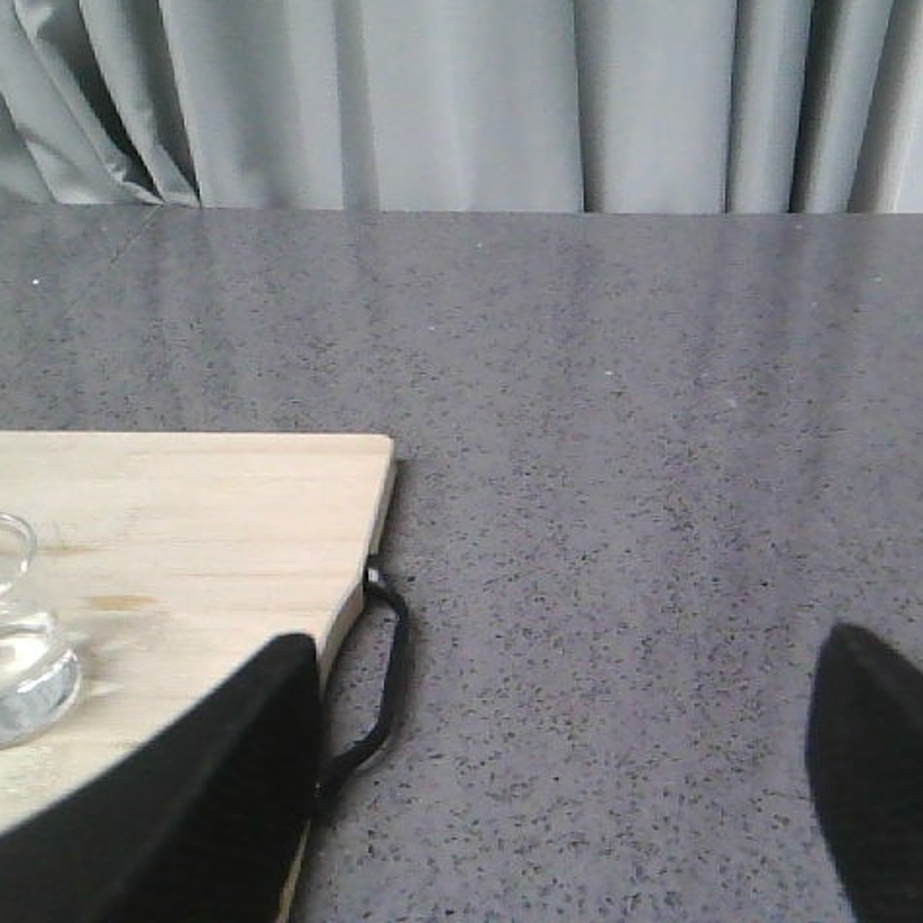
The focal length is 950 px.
- the black strap near <400, 664> horizontal side vs hand: left
- TCP approach offset of the black strap near <400, 664>: 198 millimetres
